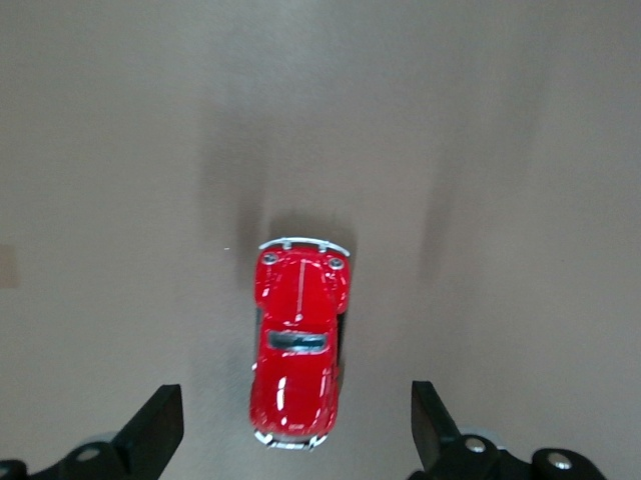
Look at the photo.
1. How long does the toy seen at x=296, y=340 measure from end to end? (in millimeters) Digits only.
108
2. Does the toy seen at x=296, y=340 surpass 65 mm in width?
nope
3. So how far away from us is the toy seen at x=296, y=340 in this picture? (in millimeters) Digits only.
177
